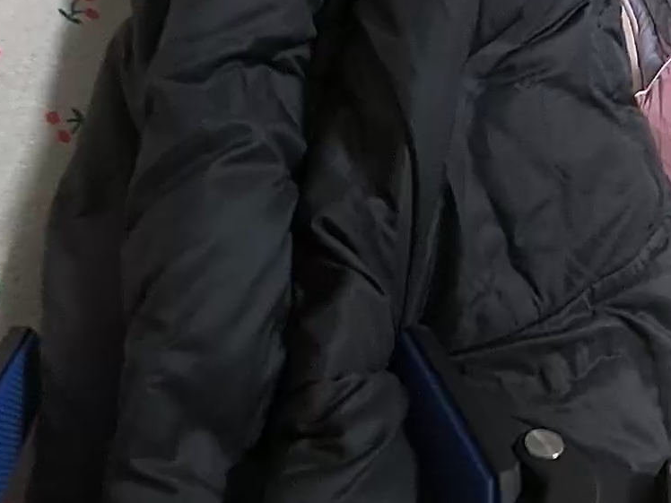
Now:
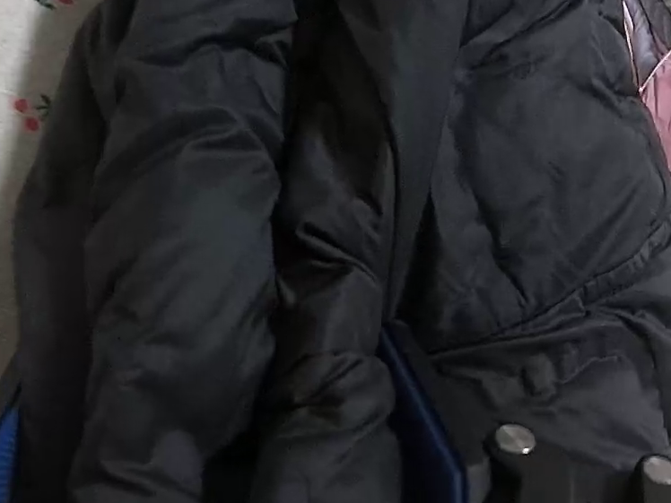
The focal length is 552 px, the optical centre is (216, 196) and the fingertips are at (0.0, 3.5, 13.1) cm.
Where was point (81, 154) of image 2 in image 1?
[114, 166]
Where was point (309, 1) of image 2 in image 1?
[327, 16]
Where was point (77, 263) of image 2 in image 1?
[113, 270]
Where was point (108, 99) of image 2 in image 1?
[140, 114]
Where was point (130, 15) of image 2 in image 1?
[159, 35]
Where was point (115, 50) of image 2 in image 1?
[145, 68]
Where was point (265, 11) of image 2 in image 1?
[283, 28]
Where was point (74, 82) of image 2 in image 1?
[107, 96]
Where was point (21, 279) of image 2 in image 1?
[55, 286]
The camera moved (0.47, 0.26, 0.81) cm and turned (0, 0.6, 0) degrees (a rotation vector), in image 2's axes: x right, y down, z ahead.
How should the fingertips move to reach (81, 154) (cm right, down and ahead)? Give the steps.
Same point in image 1: (114, 166)
Lens distortion: small
Corrected for the turn = (114, 166) rotated by (0, -0.6, 0) degrees = (108, 166)
Shift in x = 108 − 81 = 27 px
Pixels from centre = 108 − 216 = -108 px
Depth = (focal length × move right − pixels from centre × move ahead) / shift = (552 × 0.47 − (-108) × 0.81) / 27 = (259.44 − (-87.48)) / 27 = 346.92 / 27 = 12.8 cm
Right of the camera = (x − centre x) × depth / focal length = (81 − 216) × 12.8 / 552 = -3.1 cm
Down from the camera = (y − centre y) × depth / focal length = (154 − 196) × 12.8 / 552 = -1.0 cm
From the fingertips = (right, down, depth) − fingertips = (-3.1, -1.0, 12.8) − (0.0, 3.5, 13.1) = (-3.1, -4.5, -0.3) cm
Between the fingers? no
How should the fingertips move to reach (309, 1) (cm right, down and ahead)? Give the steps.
Same point in image 1: (327, 16)
Lens distortion: too large to triangulate
Depth by eye ≈ 12.2 cm
Right of the camera ≈ 2.2 cm
Down from the camera ≈ -4.6 cm
From the fingertips = (right, down, depth) − fingertips = (2.2, -4.6, 12.2) − (0.0, 3.5, 13.1) = (2.2, -8.1, -0.9) cm
Between the fingers? no
